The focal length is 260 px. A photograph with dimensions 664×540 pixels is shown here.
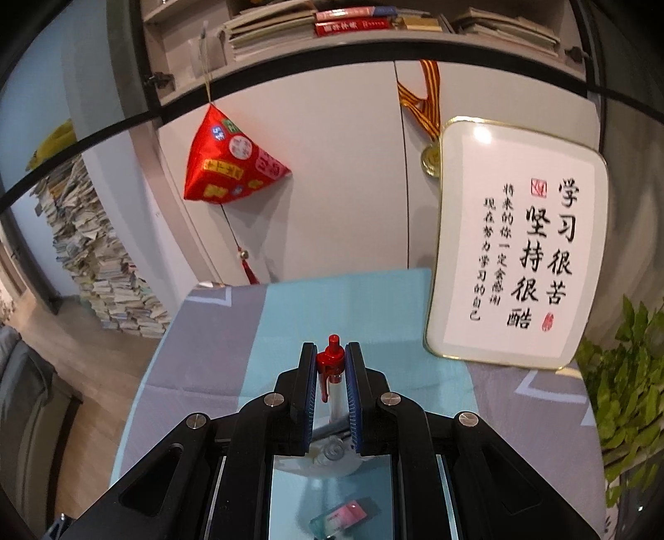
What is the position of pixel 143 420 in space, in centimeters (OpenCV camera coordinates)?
(-24.6, 18.0, 23.4)

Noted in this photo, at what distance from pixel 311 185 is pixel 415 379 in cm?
40.9

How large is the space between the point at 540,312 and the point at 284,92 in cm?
50.4

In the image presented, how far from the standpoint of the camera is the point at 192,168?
338 millimetres

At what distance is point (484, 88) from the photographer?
11.91 inches

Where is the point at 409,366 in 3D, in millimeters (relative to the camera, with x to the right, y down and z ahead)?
(85, 88, 254)

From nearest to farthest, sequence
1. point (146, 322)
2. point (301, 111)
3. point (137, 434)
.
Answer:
point (137, 434)
point (301, 111)
point (146, 322)

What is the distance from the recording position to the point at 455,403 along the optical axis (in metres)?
0.21

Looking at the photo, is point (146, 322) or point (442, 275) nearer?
point (442, 275)

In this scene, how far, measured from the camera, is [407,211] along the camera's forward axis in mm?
509

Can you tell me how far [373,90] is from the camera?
0.35 m

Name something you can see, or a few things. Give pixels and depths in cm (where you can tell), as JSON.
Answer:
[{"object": "plant", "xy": [631, 374]}, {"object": "framed calligraphy sign", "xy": [518, 273], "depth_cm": 19.3}, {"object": "red-capped pen", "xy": [330, 366], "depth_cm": 11.1}]

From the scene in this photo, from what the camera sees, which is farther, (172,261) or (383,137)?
(172,261)

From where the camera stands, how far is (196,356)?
309 millimetres

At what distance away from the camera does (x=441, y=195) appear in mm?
206

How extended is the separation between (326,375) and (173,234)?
58.7 centimetres

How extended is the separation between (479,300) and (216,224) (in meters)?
0.57

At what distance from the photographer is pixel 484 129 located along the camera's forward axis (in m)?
0.17
